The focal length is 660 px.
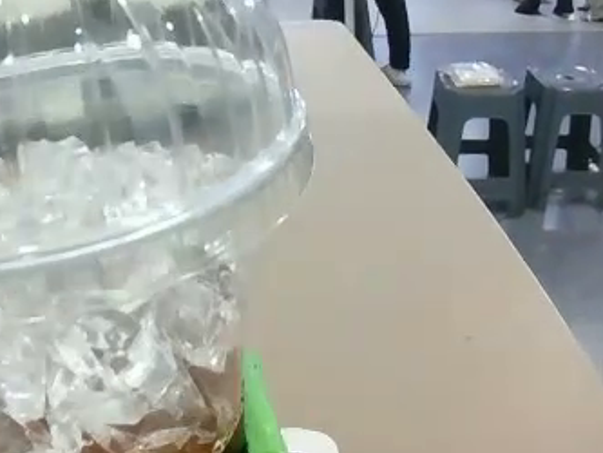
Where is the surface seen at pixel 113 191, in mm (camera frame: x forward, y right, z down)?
(81, -24, -4)

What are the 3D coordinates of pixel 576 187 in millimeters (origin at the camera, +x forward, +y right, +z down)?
(2101, 940, -119)

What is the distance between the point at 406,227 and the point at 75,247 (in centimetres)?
28.8

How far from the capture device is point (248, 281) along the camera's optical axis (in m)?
0.314

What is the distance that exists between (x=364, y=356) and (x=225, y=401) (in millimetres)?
165

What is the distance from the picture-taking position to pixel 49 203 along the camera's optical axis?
3.08 inches

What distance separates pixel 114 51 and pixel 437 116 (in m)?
1.975

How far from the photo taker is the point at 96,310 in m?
0.085

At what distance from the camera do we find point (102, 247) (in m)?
0.078

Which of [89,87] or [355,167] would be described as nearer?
[89,87]

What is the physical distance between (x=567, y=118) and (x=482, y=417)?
208.3 cm

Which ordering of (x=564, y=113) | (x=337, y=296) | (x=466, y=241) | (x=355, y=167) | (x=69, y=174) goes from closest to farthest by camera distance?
(x=69, y=174), (x=337, y=296), (x=466, y=241), (x=355, y=167), (x=564, y=113)

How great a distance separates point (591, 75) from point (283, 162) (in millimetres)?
2286

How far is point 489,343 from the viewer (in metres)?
0.269

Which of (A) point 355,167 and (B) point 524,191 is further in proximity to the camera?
(B) point 524,191

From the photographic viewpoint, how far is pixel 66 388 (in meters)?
0.089

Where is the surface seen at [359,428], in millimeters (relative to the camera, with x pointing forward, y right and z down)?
(232, 23, 73)

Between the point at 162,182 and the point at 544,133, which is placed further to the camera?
the point at 544,133

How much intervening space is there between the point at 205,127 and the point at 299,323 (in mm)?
206

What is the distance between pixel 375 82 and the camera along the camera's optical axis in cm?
56.1

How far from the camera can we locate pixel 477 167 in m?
2.138

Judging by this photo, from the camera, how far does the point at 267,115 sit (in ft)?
0.304

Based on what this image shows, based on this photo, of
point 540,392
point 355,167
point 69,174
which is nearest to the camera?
point 69,174
